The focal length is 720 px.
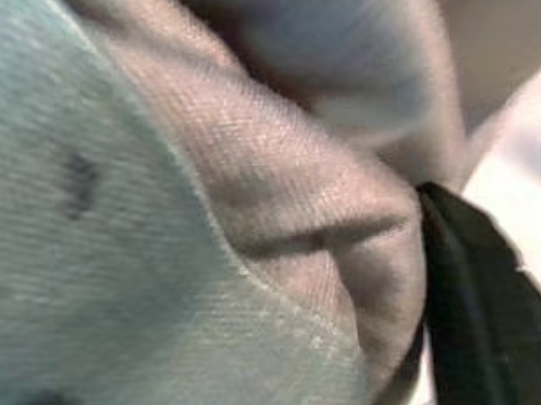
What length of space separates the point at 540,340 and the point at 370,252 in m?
0.021

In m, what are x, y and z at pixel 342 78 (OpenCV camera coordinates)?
(0.008, -0.014, 0.081)

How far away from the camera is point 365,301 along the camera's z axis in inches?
3.48

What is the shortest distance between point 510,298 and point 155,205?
0.045m

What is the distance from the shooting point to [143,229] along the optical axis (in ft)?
0.221

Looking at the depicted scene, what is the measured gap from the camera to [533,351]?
0.080 meters

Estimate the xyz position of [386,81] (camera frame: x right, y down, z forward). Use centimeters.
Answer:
(1.4, -1.4, 8.3)

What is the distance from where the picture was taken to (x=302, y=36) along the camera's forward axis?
0.079 meters

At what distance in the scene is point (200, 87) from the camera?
0.233ft

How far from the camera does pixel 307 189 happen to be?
8.1cm

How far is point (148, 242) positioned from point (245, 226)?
0.042ft

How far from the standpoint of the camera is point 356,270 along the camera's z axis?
0.282 feet

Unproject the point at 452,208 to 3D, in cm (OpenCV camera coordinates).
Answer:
(2.5, 0.1, 9.8)

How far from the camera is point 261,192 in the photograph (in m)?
0.078

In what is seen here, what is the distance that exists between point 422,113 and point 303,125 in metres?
0.018

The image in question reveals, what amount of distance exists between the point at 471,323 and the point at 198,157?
0.122 ft

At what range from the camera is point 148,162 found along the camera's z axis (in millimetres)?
63
